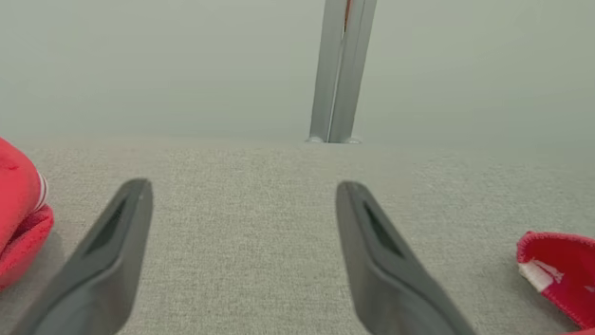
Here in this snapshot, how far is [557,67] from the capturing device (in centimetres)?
78.6

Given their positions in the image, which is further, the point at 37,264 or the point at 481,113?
the point at 481,113

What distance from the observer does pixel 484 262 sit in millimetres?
322

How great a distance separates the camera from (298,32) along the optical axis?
712mm

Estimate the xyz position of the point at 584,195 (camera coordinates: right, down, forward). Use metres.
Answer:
(0.240, 0.023, 0.426)

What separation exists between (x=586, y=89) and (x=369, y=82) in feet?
1.152

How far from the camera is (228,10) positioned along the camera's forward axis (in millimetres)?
682

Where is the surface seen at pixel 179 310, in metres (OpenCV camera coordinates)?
(-0.066, 0.080, 0.253)

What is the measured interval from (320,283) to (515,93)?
64.1 cm

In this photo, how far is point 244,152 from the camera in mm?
435

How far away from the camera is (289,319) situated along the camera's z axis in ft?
0.850

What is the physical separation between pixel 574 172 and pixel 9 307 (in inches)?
19.21

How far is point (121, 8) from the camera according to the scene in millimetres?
657

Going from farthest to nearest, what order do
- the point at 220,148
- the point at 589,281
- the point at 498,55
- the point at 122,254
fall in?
the point at 498,55
the point at 220,148
the point at 589,281
the point at 122,254

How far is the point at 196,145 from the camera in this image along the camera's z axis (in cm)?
43.7

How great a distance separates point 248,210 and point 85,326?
0.276m

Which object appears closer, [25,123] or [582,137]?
[25,123]

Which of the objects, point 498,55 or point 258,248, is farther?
point 498,55

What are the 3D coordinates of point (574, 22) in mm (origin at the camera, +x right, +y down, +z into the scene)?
(412, -218, 754)

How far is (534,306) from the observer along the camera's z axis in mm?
292

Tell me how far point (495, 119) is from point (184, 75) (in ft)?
1.694

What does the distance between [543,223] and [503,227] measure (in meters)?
0.035

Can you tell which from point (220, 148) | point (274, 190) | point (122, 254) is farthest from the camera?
point (220, 148)
